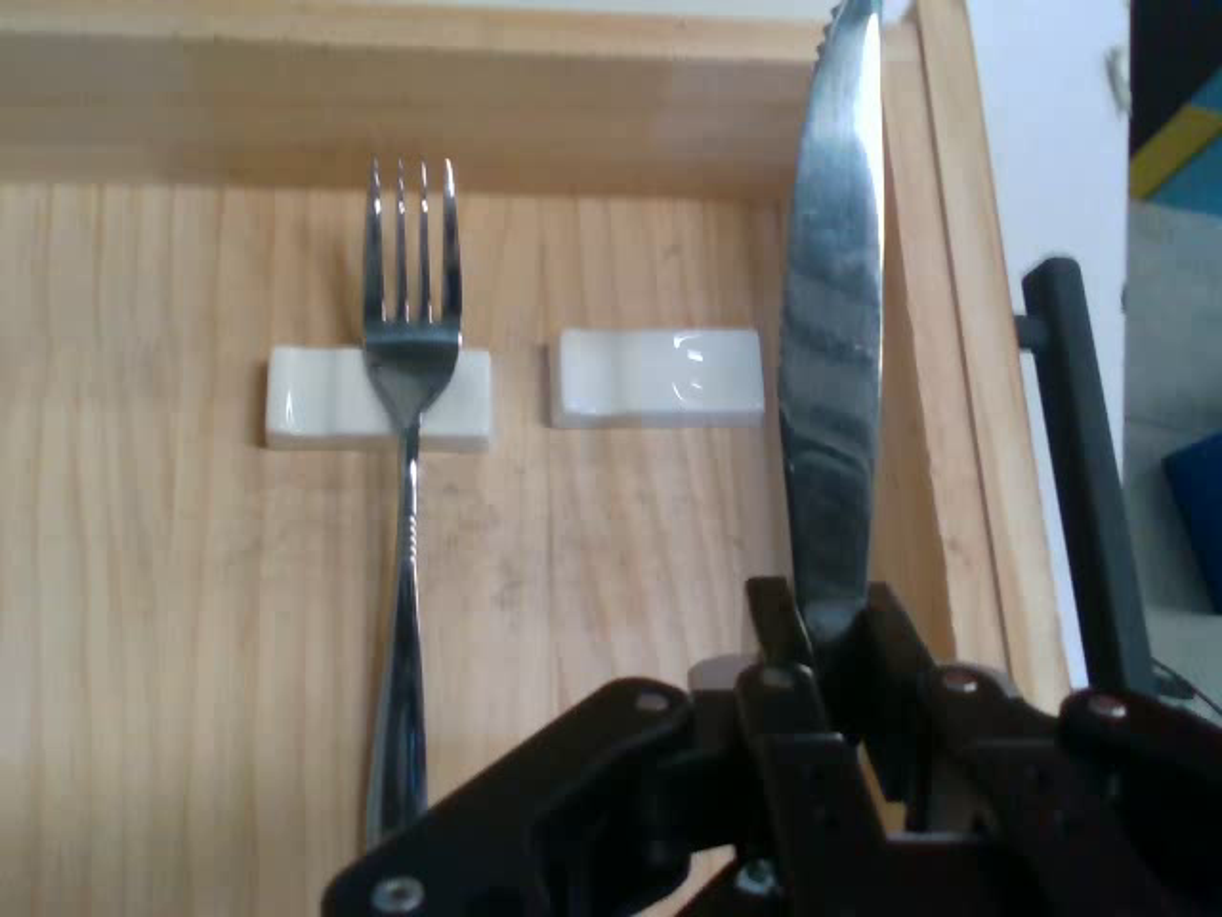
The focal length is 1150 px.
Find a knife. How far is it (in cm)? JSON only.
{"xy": [835, 363], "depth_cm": 16.3}
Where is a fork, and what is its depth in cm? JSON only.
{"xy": [409, 499], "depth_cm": 39.4}
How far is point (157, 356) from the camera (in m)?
0.414
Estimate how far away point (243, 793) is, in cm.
37.4
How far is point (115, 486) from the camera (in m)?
0.398
